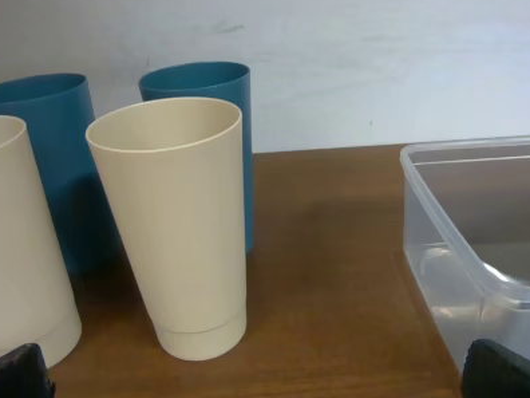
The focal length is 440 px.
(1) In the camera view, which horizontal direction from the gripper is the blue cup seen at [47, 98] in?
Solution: left
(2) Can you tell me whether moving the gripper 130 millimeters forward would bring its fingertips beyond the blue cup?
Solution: no
